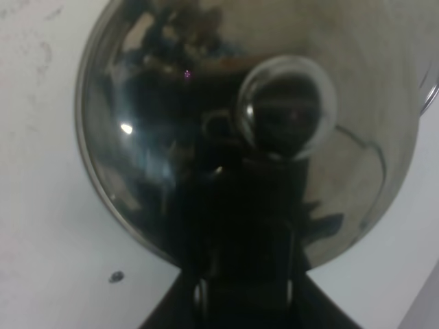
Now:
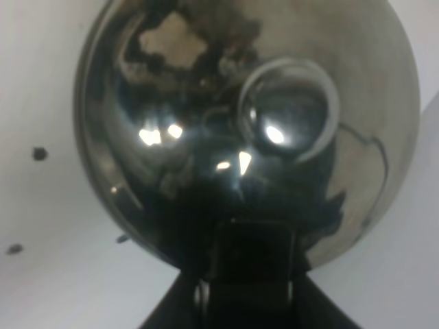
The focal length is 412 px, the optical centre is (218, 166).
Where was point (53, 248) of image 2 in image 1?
[152, 274]
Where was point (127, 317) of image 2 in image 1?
out of view
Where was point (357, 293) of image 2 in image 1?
out of view
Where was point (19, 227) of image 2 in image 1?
[119, 253]
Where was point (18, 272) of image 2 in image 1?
[122, 300]
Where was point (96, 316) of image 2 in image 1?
out of view
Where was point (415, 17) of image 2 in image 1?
out of view
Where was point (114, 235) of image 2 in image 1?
hidden
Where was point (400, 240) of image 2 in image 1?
out of view
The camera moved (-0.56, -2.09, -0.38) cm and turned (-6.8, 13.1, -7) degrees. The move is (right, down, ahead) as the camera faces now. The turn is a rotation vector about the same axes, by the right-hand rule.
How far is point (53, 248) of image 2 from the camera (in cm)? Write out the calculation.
Match in image 1: (152, 274)
Lens distortion: small
Corrected for the turn = (152, 274) rotated by (6.8, -13.1, 7) degrees = (42, 213)
Disparity in y = 213 - 248 = -35 px
Pixels from centre = 213 - 166 = 47 px
Depth = (focal length × move down - pixels from centre × move ahead) / disparity = (412 × (-2.09) - 47 × (-0.38)) / (-35) = (-861.08 - (-17.86)) / (-35) = -843.22 / (-35) = 24.1 cm
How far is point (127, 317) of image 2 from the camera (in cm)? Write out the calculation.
Match in image 1: out of view, so can't triangulate
Depth by eye ≈ 34.5 cm
